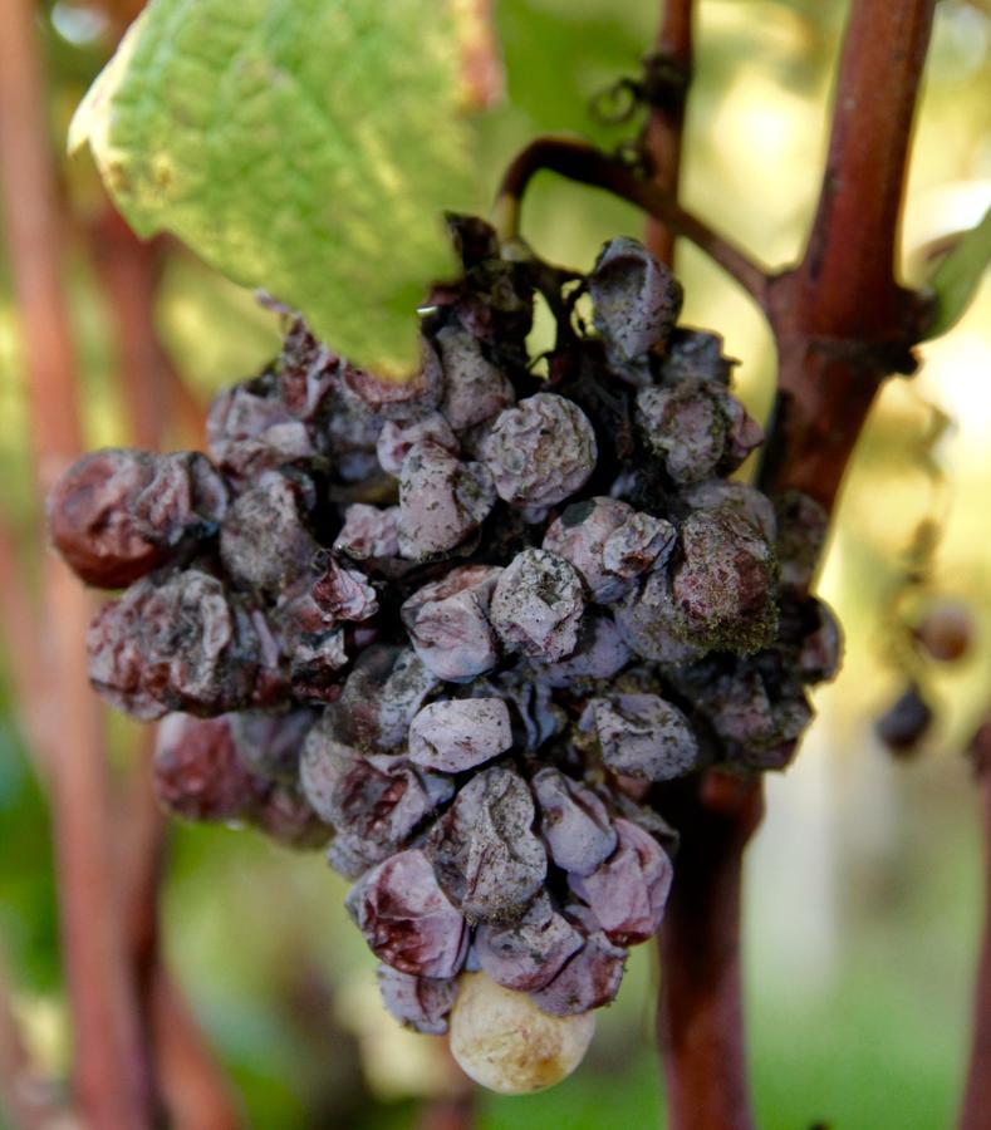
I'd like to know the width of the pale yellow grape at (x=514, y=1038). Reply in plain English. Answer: I'd put it at 1.2 centimetres.
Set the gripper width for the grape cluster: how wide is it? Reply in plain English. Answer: 7.0 centimetres wide.
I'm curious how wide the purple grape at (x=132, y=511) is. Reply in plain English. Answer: 1.2 centimetres
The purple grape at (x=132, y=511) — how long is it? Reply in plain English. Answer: around 1.7 centimetres
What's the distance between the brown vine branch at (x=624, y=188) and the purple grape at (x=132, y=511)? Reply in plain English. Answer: Somewhere around 5.9 centimetres.
